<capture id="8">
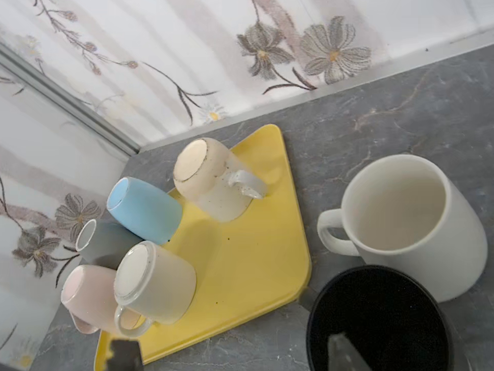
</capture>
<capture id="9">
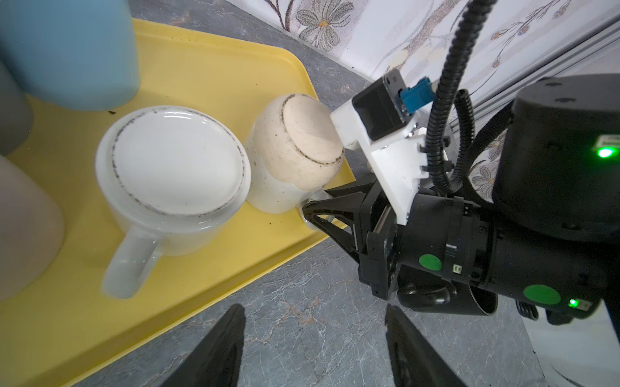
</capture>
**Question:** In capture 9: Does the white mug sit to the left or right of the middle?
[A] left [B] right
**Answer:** A

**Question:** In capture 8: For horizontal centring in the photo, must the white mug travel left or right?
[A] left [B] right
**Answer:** A

